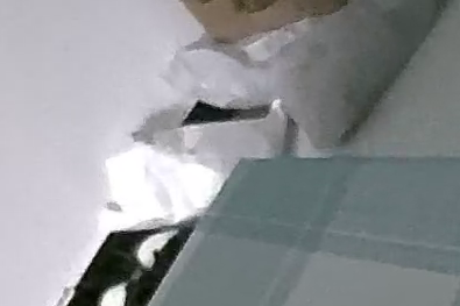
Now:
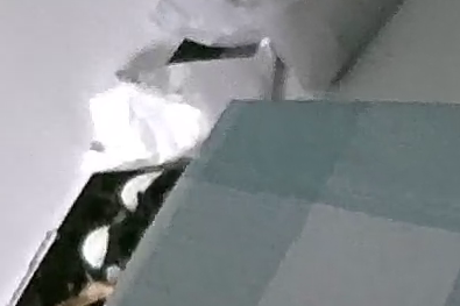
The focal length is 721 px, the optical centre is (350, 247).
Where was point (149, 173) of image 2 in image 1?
[165, 232]
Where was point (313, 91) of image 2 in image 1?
[323, 149]
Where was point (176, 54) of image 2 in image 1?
[190, 115]
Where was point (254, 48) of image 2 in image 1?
[266, 109]
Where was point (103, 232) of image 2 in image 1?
[120, 289]
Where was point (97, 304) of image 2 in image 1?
out of view
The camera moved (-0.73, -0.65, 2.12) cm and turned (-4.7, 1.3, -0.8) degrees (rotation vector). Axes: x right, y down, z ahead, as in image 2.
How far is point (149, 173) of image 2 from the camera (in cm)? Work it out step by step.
Same point in image 1: (165, 232)
Lens distortion: too large to triangulate
Estimated depth ≈ 101.4 cm
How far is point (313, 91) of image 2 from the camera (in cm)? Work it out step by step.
Same point in image 1: (323, 149)
Lens distortion: small
Without the rotation = (323, 149) rotated by (4.7, -1.3, 0.8) degrees = (308, 87)
Disparity in x = 308 - 313 = -5 px, too small to triangulate
Estimated depth ≈ 102.1 cm
